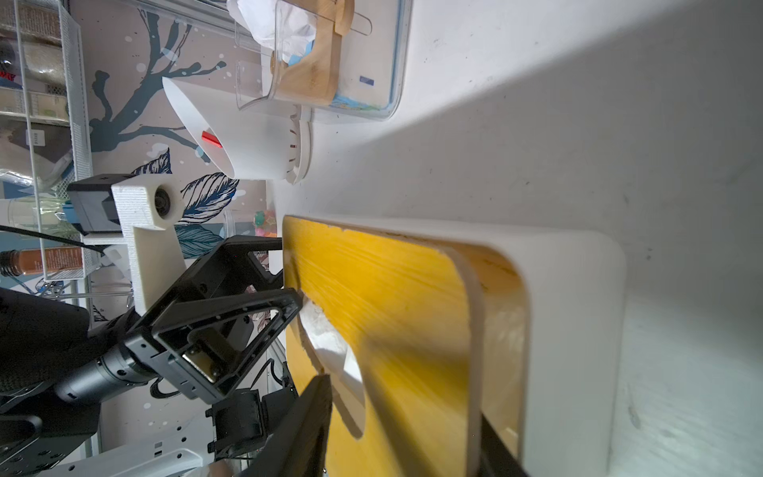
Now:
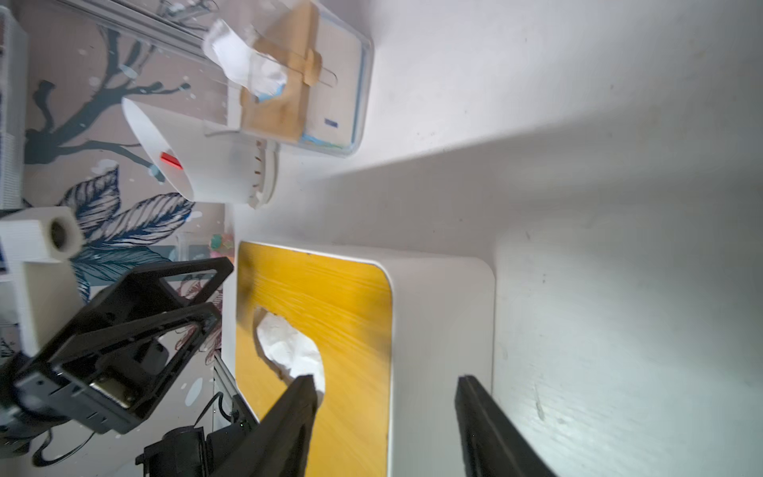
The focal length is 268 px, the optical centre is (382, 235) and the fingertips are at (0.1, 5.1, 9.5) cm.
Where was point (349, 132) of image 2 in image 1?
[386, 90]
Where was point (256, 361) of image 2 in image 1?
[301, 351]
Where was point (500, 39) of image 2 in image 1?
out of view
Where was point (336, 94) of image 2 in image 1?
[372, 44]
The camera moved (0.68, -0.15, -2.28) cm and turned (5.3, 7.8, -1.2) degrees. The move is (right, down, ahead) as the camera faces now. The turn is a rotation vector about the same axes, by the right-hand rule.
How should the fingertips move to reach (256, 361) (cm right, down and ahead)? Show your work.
Same point in image 1: (301, 351)
Lens distortion: small, but non-square pixels can throw off triangulation
Estimated depth ≈ 21.2 cm
Right of the camera ≈ -10.0 cm
Down from the camera ≈ 9.3 cm
Offset = (right, down, depth) - fingertips = (-10.0, 9.3, 21.2) - (0.1, 5.1, 9.5) = (-10.1, 4.2, 11.7) cm
Between the fingers? no
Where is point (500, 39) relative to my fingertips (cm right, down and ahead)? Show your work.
Same point in image 1: out of view, so can't triangulate
Estimated depth ≈ 17.0 cm
Right of the camera ≈ 7.5 cm
Down from the camera ≈ -11.6 cm
Offset = (right, down, depth) - fingertips = (7.5, -11.6, 17.0) - (0.1, 5.1, 9.5) = (7.4, -16.7, 7.5) cm
Between the fingers? no
